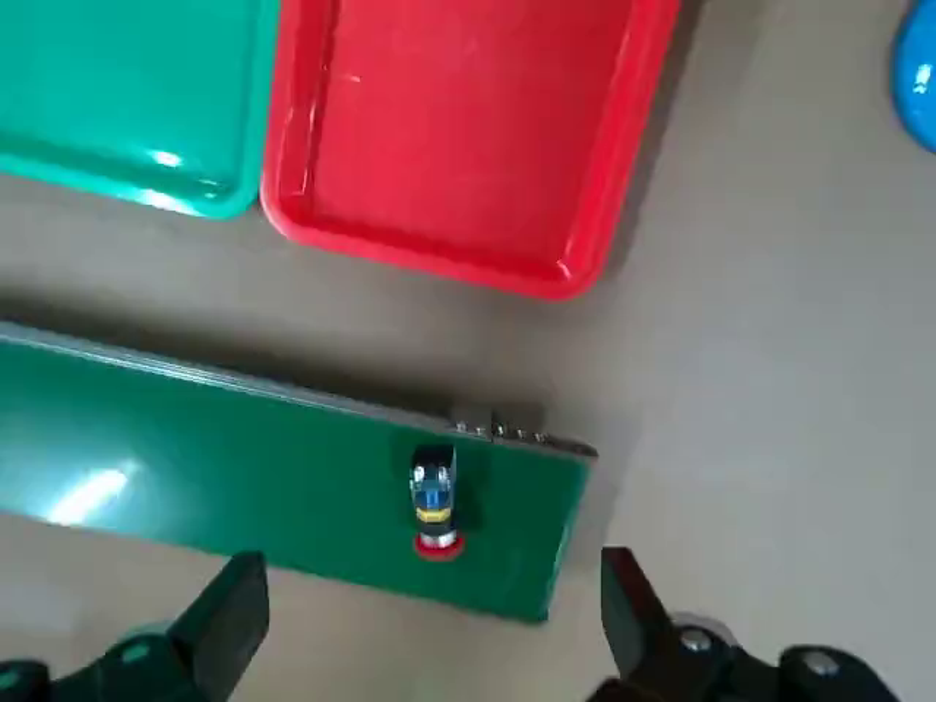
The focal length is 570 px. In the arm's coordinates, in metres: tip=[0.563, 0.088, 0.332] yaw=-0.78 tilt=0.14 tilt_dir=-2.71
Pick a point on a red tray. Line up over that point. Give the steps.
Red tray: at (457, 138)
Spot straight below the gripper: (480, 321)
Error right in the picture ≈ -0.017 m
Error up in the picture ≈ 0.145 m
Picture right, in the arm's axes = (cos(yaw), sin(yaw)) = (cos(-0.78), sin(-0.78)) = (0.711, -0.703)
Picture up, in the arm's axes = (-sin(yaw), cos(yaw)) = (0.703, 0.711)
Move = error right × picture right + error up × picture up = -0.017 × (0.711, -0.703) + 0.145 × (0.703, 0.711) = (0.090, 0.115) m
New position = tip + move = (0.563, 0.088) + (0.090, 0.115) = (0.653, 0.203) m
Length of the move = √(0.090² + 0.115²) = 0.146 m
Lined up to begin with (within 0.02 m)? 0.146 ≥ 0.02, so no
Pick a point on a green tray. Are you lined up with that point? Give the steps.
Green tray: at (125, 442)
Spot straight below the gripper: (480, 321)
Error right in the picture ≈ -0.279 m
Error up in the picture ≈ -0.083 m
Picture right, in the arm's axes = (cos(yaw), sin(yaw)) = (cos(-0.78), sin(-0.78)) = (0.711, -0.703)
Picture up, in the arm's axes = (-sin(yaw), cos(yaw)) = (0.703, 0.711)
Move = error right × picture right + error up × picture up = -0.279 × (0.711, -0.703) + (-0.083) × (0.703, 0.711) = (-0.257, 0.137) m
New position = tip + move = (0.563, 0.088) + (-0.257, 0.137) = (0.306, 0.225) m
Length of the move = √((-0.257)² + 0.137²) = 0.291 m
Lined up (within 0.02 m)? 0.291 ≥ 0.02, so no
